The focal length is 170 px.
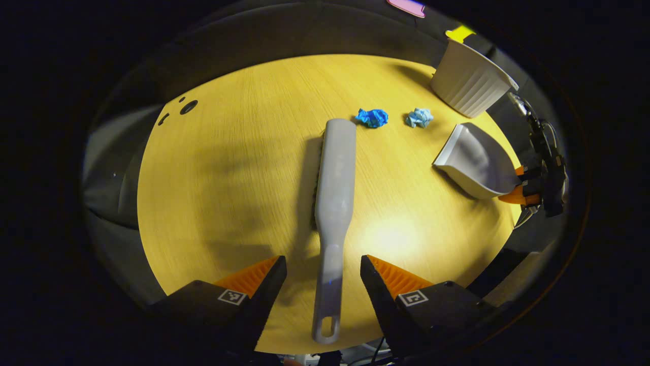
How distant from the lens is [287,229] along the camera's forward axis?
6.84 inches

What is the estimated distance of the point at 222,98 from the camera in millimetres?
225

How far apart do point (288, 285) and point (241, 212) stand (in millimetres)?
114

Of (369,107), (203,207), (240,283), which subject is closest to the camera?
(240,283)

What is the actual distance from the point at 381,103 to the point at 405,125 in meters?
0.066

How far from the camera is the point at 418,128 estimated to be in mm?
240

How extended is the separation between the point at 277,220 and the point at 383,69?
461 millimetres

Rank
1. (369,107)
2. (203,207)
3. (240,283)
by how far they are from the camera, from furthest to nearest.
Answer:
(369,107), (203,207), (240,283)

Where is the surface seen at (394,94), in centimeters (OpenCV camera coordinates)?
(14.3, -21.6, 26.5)

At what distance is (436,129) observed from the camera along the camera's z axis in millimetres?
247

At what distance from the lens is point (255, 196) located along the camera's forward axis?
18.1 cm

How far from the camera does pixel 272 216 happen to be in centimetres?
17.6

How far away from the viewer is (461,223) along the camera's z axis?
195mm

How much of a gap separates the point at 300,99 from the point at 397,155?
184mm

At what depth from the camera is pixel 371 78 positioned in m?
0.276

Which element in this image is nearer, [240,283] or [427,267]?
[240,283]

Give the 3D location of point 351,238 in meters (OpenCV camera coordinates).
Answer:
(0.030, 0.069, 0.178)

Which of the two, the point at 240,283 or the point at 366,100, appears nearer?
the point at 240,283

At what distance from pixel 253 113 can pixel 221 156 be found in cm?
9.4

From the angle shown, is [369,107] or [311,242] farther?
[369,107]

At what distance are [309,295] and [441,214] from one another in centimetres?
22.1

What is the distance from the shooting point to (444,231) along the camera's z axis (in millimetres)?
189

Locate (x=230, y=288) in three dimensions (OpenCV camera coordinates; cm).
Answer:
(-6.2, 7.6, 7.2)
